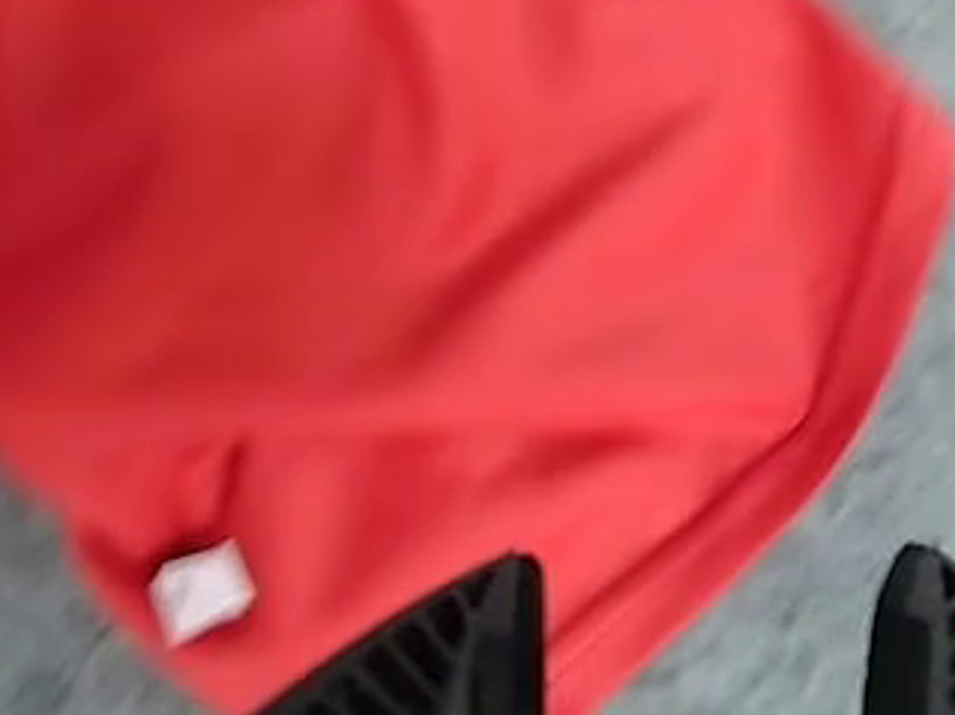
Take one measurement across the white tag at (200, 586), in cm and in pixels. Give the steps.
Actual size ≈ 1.5 cm
Edge pixels: (189, 555), (214, 626)
Size in pixels = sqrt((214 - 189)^2 + (626 - 555)^2) = 75 px
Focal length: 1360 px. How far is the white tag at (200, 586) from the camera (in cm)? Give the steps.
Distance = focal length * actual size / size in pixels = 1360 * 1.5 / 75 = 27.2 cm
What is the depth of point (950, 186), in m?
0.35
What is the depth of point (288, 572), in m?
0.28
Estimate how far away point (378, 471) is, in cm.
28.8
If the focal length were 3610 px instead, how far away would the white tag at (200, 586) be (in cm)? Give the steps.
Distance = focal length * actual size / size in pixels = 3610 * 1.5 / 75 = 72.2 cm
